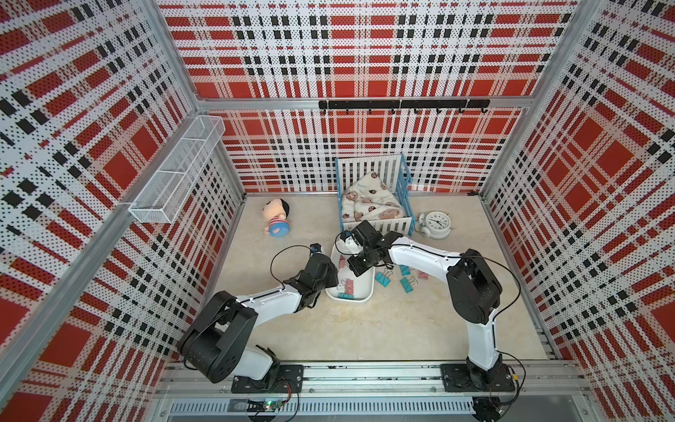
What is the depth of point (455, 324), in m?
0.861
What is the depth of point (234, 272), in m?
0.980
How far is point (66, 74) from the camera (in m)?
0.516
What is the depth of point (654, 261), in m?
0.575
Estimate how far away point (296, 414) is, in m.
0.700
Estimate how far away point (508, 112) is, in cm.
95.9
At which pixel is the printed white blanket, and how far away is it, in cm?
(368, 199), 118.5 cm
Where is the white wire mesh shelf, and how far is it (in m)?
(163, 197), 0.704 m
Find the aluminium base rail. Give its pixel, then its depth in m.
(332, 390), 0.742 m
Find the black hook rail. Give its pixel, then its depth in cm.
(462, 106), 90.3 cm
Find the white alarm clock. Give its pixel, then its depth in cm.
(434, 224), 106.9 cm
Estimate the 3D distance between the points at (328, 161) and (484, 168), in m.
0.707
